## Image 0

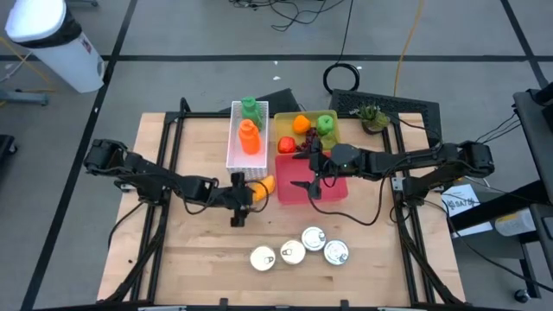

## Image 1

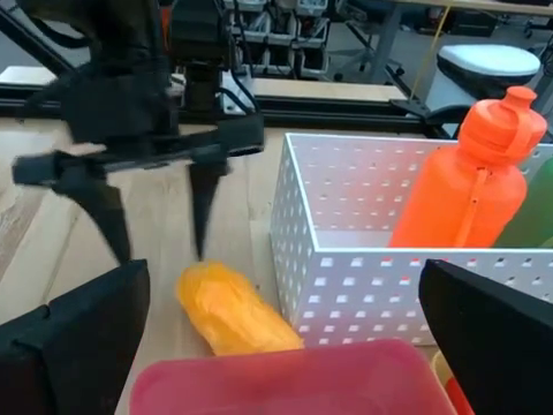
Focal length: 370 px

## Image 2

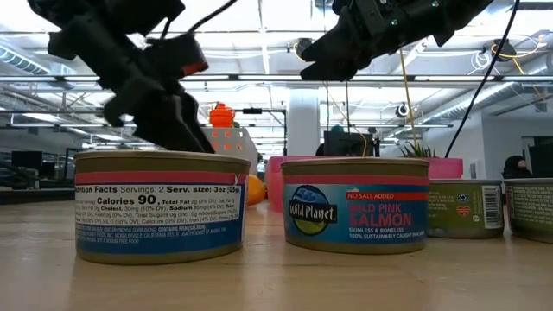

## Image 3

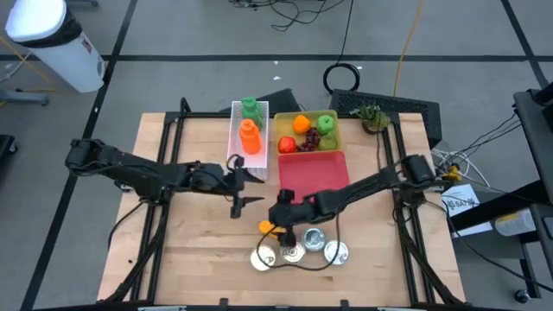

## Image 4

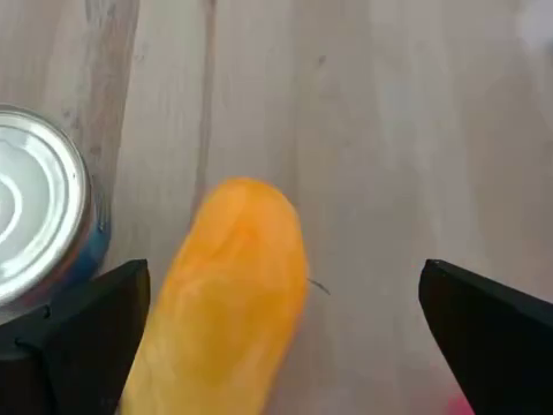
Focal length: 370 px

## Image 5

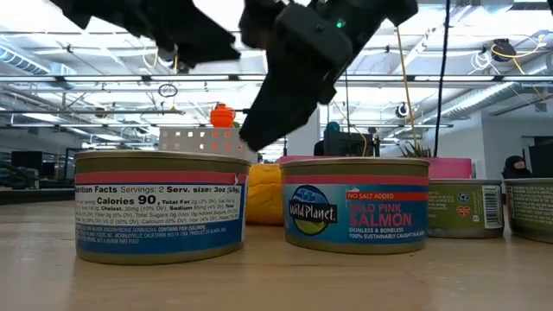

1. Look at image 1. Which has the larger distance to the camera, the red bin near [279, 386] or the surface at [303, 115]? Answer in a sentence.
The more distant is the surface at [303, 115].
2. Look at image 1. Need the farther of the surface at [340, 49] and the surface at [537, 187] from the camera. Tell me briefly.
Looks like the surface at [340, 49].
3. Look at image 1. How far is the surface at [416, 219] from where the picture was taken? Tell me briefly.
Depth: 30.3 centimeters.
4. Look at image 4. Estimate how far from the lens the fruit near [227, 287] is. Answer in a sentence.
The depth is 13.7 centimeters.
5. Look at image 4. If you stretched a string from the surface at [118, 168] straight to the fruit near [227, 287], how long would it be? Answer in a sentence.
I'd say 9.0 centimeters.
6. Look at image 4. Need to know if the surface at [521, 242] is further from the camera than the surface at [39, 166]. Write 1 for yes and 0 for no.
1
